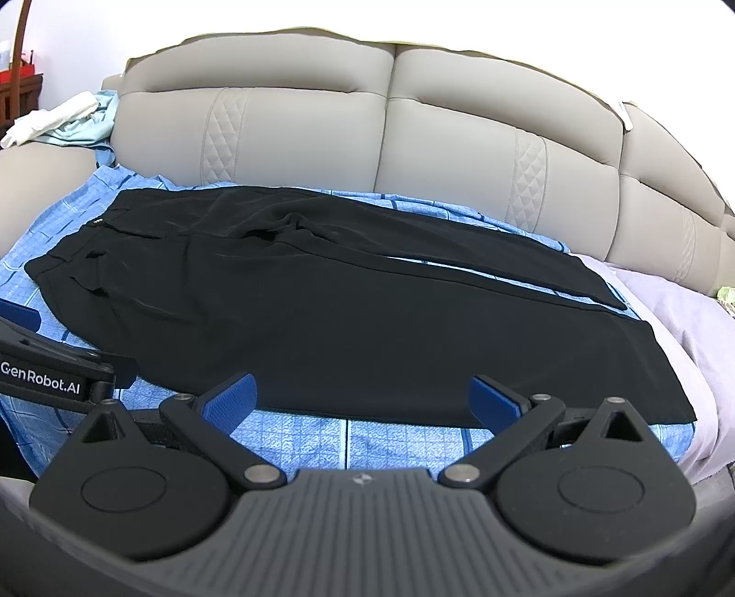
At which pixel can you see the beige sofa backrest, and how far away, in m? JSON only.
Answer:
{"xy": [391, 128], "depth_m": 0.665}

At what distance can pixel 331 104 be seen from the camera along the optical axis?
25.08 inches

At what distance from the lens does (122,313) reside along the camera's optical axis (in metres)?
0.288

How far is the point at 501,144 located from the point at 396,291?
1.585 feet

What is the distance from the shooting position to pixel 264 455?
0.771 ft

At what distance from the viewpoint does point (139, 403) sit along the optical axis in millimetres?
238

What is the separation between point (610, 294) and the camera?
1.654 feet

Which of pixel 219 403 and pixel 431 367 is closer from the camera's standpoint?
pixel 219 403

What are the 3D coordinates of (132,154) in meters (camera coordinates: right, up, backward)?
(-0.540, 0.320, -0.623)

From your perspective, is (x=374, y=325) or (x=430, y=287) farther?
(x=430, y=287)

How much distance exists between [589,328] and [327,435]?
0.368 metres

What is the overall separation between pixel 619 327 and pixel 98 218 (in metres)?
0.828

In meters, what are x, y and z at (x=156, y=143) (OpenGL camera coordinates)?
(-0.466, 0.331, -0.617)

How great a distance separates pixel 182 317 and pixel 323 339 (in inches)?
5.63

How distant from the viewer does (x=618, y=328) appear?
403 mm

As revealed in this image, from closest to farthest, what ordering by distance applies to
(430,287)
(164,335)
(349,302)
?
(164,335)
(349,302)
(430,287)

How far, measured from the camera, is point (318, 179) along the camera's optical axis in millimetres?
666

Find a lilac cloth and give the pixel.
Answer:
(679, 312)

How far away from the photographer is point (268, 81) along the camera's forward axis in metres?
0.621
